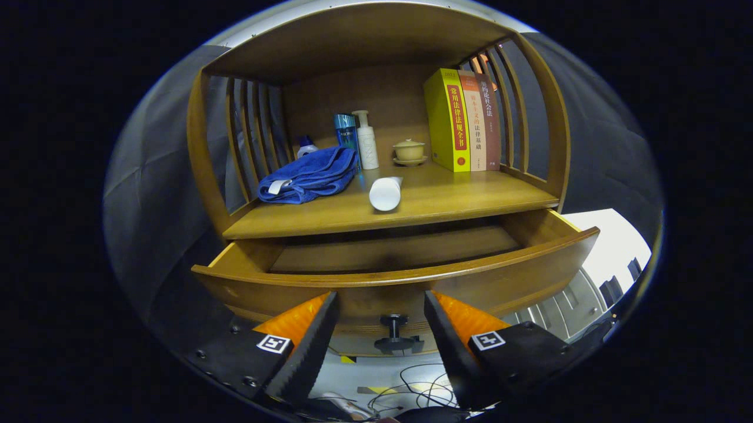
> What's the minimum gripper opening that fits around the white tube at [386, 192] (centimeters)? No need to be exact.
4 centimeters
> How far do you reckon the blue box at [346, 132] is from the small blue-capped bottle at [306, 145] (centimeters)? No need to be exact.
13 centimeters
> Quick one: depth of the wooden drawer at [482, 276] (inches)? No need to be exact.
6 inches
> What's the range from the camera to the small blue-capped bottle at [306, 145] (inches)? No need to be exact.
20 inches
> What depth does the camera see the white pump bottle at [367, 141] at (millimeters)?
496 millimeters
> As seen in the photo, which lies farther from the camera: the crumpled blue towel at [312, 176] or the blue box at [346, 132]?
the blue box
